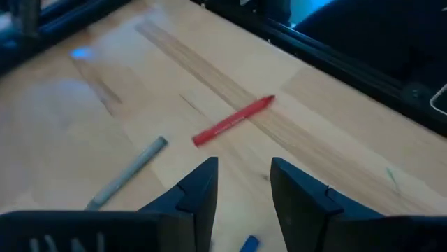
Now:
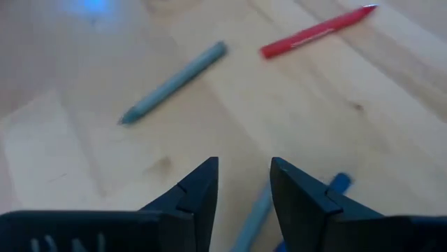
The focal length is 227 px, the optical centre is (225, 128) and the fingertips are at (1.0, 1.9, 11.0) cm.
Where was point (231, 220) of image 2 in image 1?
out of view
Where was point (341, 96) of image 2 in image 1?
[253, 170]
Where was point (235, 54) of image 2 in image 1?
[174, 144]
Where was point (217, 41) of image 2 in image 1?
[158, 136]
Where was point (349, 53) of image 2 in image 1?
[258, 134]
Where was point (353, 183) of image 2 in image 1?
[260, 244]
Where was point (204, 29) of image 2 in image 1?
[151, 125]
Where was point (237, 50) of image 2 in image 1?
[175, 141]
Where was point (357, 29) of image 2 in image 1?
[264, 114]
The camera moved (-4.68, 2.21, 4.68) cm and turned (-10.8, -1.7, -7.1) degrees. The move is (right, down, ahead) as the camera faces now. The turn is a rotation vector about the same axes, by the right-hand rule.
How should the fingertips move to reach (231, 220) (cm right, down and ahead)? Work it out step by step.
Same point in image 1: out of view, so can't triangulate
Estimated depth ≈ 12.1 cm
Right of the camera = (x - centre x) * depth / focal length = (231 - 225) * 12.1 / 227 = 0.3 cm
Down from the camera = (y - centre y) * depth / focal length = (220 - 128) * 12.1 / 227 = 4.9 cm
Offset = (right, down, depth) - fingertips = (0.3, 4.9, 12.1) - (1.0, 1.9, 11.0) = (-0.7, 3.0, 1.1) cm
If I closed now, would that point be between the fingertips? no
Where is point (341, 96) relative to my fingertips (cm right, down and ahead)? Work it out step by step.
Same point in image 1: (253, 170)
Lens distortion: small
With the camera's turn undone = (253, 170) rotated by (10.8, 1.7, 7.1) degrees = (257, 130)
Disparity in x = 257 - 341 = -84 px
Pixels from centre = 257 - 225 = 32 px
Depth = (focal length * move right - pixels from centre * move ahead) / disparity = (227 * (-4.68) - 32 * 4.68) / (-84) = (-1062.36 - 149.76) / (-84) = -1212.12 / (-84) = 14.4 cm
Right of the camera = (x - centre x) * depth / focal length = (341 - 225) * 14.4 / 227 = 7.4 cm
Down from the camera = (y - centre y) * depth / focal length = (96 - 128) * 14.4 / 227 = -2.0 cm
Offset = (right, down, depth) - fingertips = (7.4, -2.0, 14.4) - (1.0, 1.9, 11.0) = (6.4, -3.9, 3.4) cm
If I closed now, would that point be between the fingertips? no
